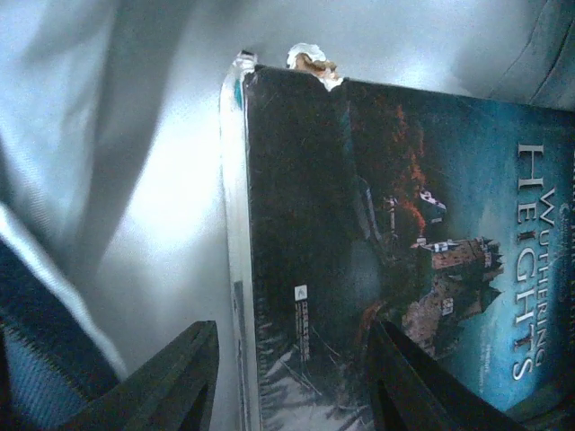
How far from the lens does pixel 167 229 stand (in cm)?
12.6

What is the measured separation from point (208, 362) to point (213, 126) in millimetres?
81

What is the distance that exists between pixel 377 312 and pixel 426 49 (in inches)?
5.19

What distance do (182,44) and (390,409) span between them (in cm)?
12.4

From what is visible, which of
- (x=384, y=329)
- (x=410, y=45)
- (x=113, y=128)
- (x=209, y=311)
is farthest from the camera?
(x=410, y=45)

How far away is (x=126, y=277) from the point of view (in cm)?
12.2

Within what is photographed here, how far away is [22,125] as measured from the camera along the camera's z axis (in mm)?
100

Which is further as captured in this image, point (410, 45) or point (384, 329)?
point (410, 45)

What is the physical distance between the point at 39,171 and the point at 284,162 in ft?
0.241

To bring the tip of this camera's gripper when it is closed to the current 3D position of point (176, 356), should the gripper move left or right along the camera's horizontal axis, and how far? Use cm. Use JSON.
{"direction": "left", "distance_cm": 2.3}

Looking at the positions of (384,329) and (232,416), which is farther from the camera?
(232,416)

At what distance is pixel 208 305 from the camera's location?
13.8 cm

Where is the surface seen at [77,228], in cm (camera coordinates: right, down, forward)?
(-6.7, 0.4, 11.2)

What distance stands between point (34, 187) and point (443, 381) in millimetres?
118

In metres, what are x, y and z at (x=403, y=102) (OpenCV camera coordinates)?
(0.043, -0.042, 0.131)

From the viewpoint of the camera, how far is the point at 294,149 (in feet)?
0.363

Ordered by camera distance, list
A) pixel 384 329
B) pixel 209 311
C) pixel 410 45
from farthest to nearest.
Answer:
pixel 410 45
pixel 209 311
pixel 384 329

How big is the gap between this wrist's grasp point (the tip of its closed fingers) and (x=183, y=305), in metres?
0.056

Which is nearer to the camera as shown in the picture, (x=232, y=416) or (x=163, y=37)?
(x=163, y=37)

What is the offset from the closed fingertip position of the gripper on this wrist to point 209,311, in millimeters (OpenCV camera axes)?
(-32, 4, 43)

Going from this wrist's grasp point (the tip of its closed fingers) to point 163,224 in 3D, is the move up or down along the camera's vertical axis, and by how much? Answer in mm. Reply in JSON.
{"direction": "up", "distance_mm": 31}

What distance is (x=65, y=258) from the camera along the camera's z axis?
4.38 inches

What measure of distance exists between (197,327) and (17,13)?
9.8cm

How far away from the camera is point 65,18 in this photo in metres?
0.102

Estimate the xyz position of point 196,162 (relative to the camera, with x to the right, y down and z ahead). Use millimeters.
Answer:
(-33, -19, 127)

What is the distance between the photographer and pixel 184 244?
0.130 meters

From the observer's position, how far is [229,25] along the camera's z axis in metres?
0.126
